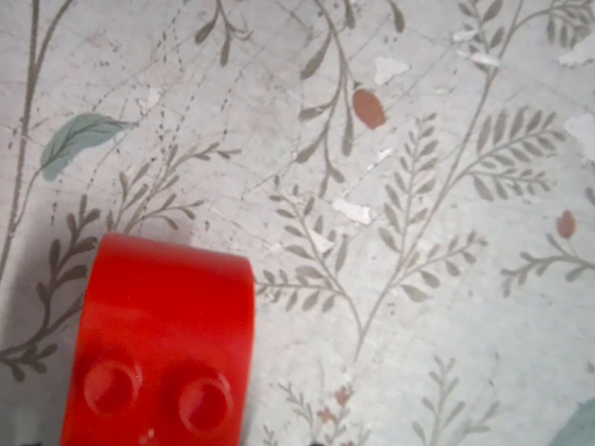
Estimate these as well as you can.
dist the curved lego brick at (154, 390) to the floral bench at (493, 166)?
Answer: about 0.106 m
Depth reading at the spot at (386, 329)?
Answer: about 0.130 m
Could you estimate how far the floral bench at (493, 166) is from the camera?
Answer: about 0.138 m
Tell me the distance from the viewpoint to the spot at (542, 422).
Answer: about 0.142 m
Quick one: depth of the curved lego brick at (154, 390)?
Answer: about 0.076 m
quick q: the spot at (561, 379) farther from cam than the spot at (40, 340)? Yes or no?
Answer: yes
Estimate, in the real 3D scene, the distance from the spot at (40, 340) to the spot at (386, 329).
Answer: about 0.092 m
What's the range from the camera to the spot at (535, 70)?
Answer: about 0.142 m
